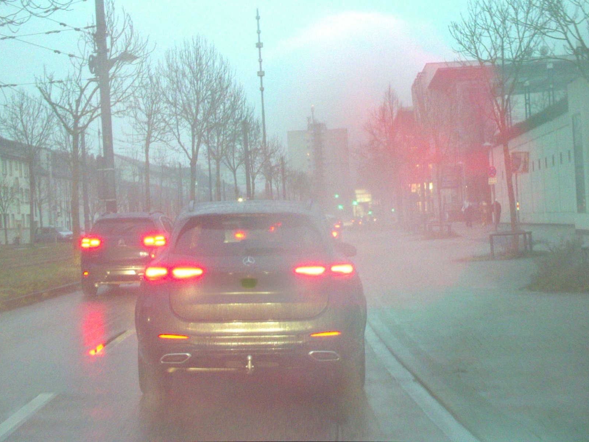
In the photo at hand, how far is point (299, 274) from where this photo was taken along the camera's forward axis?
9377mm

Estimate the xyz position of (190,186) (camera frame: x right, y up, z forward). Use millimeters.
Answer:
(-773, 253, 9323)

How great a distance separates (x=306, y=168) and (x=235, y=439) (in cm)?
205

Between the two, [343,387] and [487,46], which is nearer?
[343,387]

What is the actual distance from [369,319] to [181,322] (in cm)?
139

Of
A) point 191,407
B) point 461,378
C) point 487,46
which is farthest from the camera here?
point 487,46

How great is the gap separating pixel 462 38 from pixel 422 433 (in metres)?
25.5

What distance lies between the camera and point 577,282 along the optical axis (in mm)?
19345

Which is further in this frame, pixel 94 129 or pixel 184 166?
pixel 94 129

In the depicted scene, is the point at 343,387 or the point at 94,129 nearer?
the point at 343,387

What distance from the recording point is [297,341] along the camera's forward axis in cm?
933

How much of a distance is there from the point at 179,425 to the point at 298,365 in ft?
3.19

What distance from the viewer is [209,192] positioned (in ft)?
30.7

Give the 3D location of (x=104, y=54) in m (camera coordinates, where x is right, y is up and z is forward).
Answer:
(-5.11, 4.44, 33.90)

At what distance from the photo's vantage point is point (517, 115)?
33305mm

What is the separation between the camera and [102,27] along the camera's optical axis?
33.7 metres

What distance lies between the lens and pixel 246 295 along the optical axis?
935 centimetres

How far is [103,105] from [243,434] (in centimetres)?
2503

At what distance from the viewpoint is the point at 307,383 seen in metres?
9.28

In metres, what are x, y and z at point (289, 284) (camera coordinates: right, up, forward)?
(-0.03, -0.47, 9.34)

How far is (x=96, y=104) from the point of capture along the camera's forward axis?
3342 centimetres

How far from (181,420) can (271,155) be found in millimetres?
2045

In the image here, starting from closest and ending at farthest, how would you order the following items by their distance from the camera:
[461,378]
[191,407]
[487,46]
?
[191,407]
[461,378]
[487,46]
